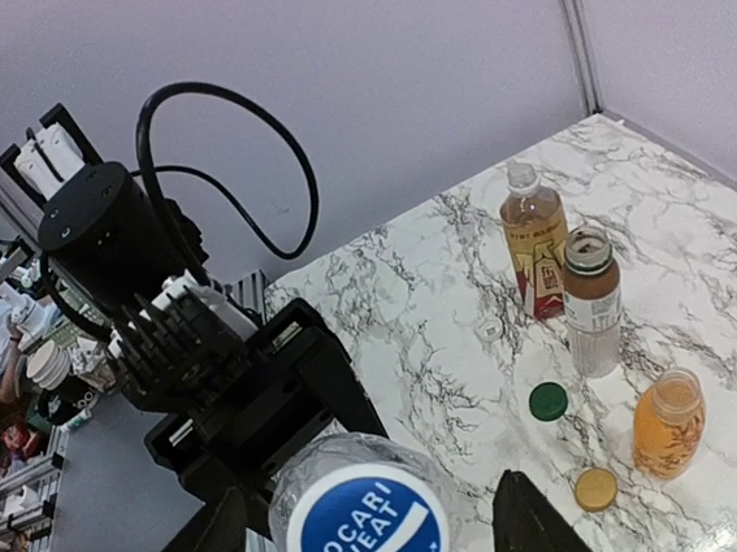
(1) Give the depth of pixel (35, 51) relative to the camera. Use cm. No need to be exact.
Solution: 49 cm
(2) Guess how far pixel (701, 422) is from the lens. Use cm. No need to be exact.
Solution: 26 cm
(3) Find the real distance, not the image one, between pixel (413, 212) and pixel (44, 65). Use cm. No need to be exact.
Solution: 65 cm
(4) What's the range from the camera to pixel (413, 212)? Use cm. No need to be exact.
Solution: 75 cm
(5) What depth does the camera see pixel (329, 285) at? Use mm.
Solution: 707 mm
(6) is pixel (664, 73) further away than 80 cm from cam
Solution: no
